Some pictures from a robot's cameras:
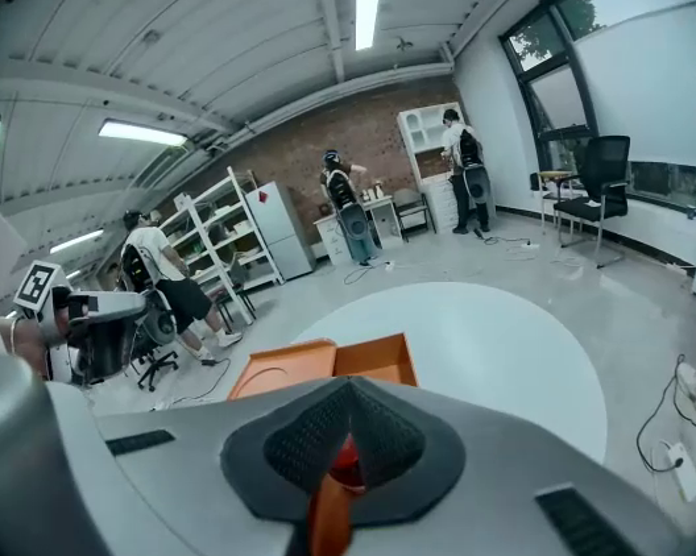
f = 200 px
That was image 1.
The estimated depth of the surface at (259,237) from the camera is 3.01 m.
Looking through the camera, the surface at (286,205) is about 3.00 m away.
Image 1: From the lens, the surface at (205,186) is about 3.34 m away.
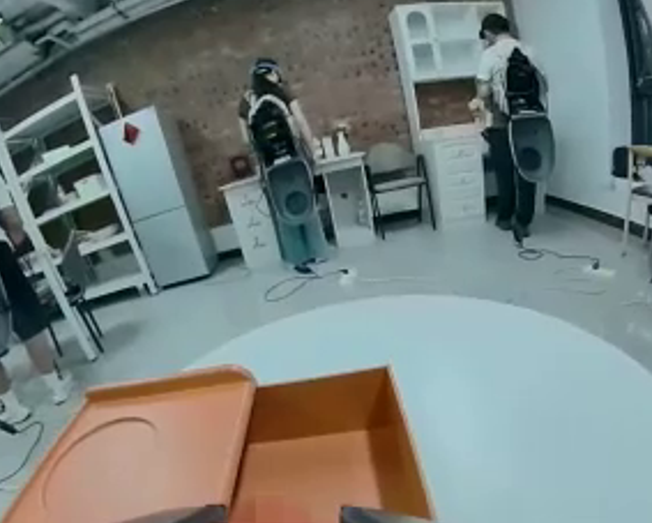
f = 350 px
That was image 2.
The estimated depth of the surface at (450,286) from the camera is 1.99 m.
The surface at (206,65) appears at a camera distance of 3.15 m.
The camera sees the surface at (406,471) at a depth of 0.17 m.
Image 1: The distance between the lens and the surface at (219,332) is 1.95 m.
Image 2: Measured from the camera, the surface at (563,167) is 2.97 m away.
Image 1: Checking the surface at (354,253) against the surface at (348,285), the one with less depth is the surface at (348,285).
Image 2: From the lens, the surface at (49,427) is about 1.33 m away.
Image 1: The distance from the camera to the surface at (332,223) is 2.98 m.
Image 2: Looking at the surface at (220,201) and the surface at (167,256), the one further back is the surface at (220,201).
